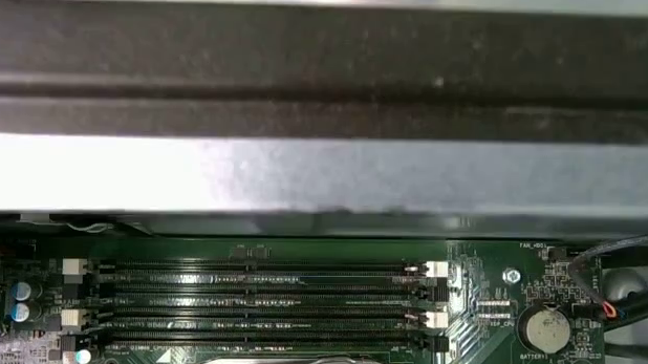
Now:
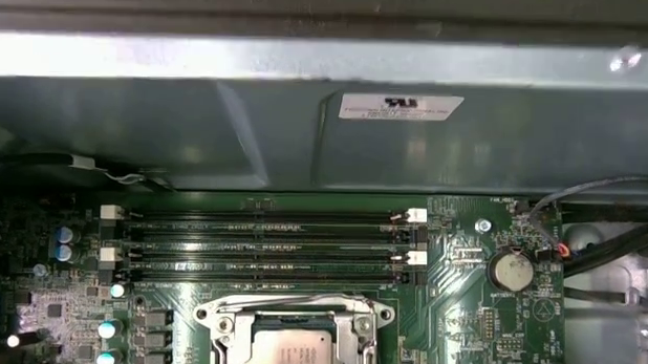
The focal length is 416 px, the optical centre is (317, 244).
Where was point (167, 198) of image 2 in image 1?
[143, 244]
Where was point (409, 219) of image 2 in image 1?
[427, 273]
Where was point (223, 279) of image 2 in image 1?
[209, 340]
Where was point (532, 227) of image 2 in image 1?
[567, 276]
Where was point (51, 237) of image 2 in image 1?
[8, 292]
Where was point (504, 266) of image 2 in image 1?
[537, 325]
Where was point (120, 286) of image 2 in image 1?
[86, 352]
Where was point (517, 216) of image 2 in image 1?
[551, 264]
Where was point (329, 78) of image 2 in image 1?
[351, 208]
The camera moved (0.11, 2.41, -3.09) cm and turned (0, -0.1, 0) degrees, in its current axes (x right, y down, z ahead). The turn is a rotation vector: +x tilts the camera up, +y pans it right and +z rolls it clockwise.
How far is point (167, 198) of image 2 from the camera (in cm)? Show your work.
Same point in image 1: (143, 244)
Lens distortion: small
Without the rotation = (143, 244) rotated by (0, 0.1, 0) degrees = (144, 244)
Parallax in y = 244 - 198 = 46 px
Pixels from centre = 244 - 244 = 0 px
Depth = (focal length * move down - pixels from centre * move ahead) / parallax = (416 * 2.41 - 0 * (-3.09)) / 46 = (1002.56 - 0) / 46 = 1002.56 / 46 = 21.8 cm
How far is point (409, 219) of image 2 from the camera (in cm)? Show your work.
Same point in image 1: (427, 273)
Lens distortion: small
Without the rotation = (427, 273) rotated by (0, 0.1, 0) degrees = (428, 273)
Parallax in y = 273 - 219 = 54 px
Pixels from centre = 273 - 244 = 29 px
Depth = (focal length * move down - pixels from centre * move ahead) / parallax = (416 * 2.41 - 29 * (-3.09)) / 54 = (1002.56 - (-89.61)) / 54 = 1092.17 / 54 = 20.2 cm
